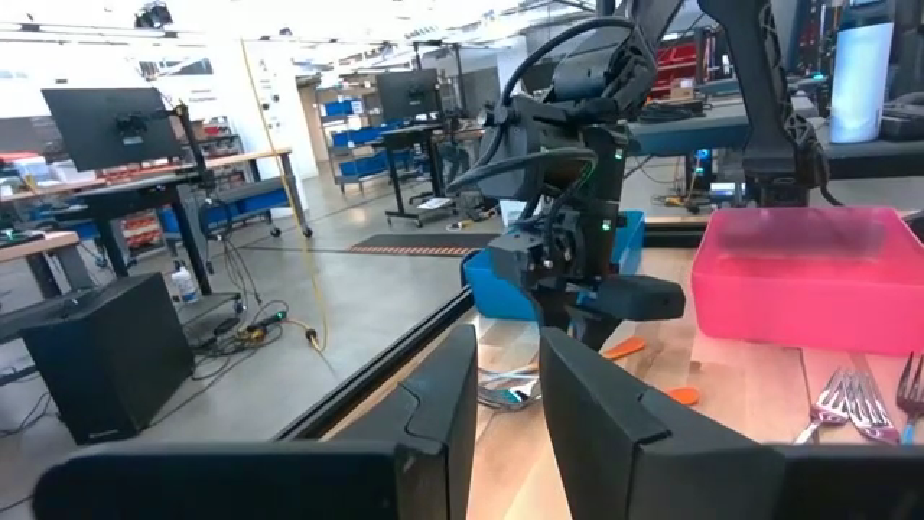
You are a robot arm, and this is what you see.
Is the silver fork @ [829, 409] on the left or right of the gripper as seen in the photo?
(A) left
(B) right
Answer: (B) right
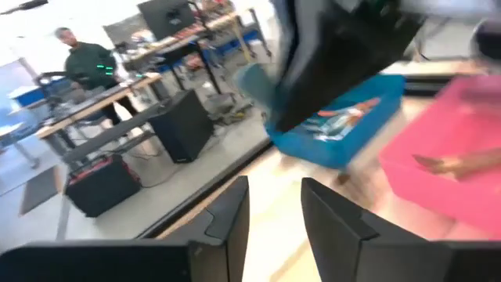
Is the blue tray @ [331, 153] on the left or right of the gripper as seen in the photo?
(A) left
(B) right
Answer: (B) right
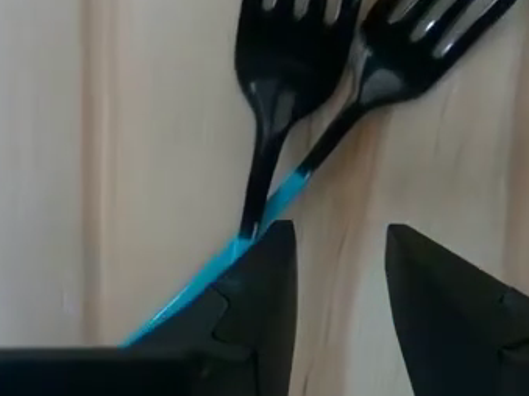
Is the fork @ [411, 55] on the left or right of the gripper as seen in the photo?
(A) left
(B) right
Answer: (B) right
